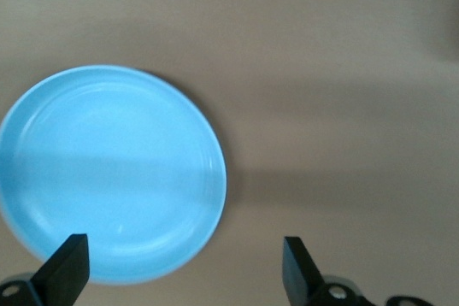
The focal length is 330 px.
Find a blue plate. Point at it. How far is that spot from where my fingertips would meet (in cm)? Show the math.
Where the fingertips would meet: at (188, 244), depth ≈ 16.4 cm
Blue plate: at (104, 154), depth ≈ 29.4 cm
Forward = object depth − fingertip depth = 29.4 − 16.4 = 13.0 cm
Right of the fingertips ≈ -8.3 cm
Down from the fingertips ≈ -3.2 cm
Straight-line distance = √(forward² + right² + down²) = √(13.0² + (-8.3)² + (-3.2)²) = 15.8 cm
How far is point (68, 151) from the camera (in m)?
0.293
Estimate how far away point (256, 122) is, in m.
0.293
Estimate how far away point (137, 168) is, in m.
0.297
